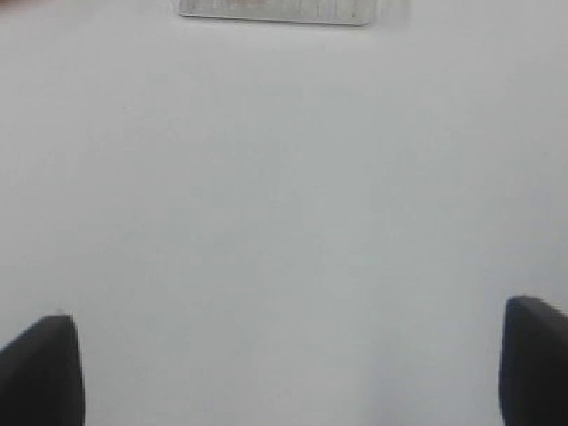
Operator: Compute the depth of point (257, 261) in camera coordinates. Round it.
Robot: Close to 0.35 metres.
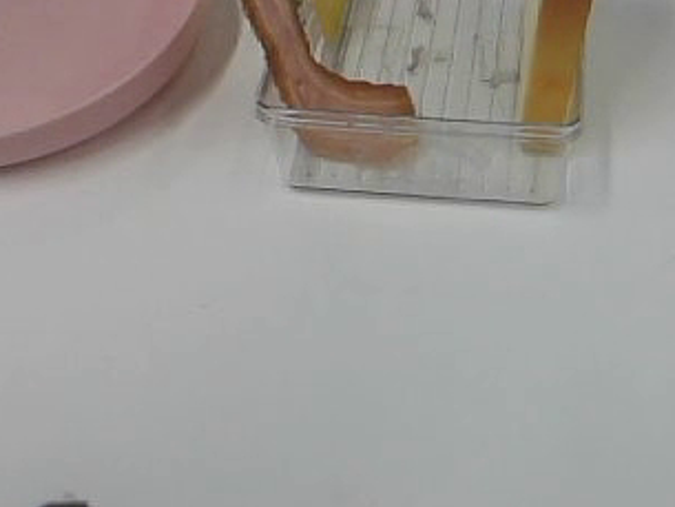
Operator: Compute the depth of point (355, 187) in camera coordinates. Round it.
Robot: Close to 0.47 metres.
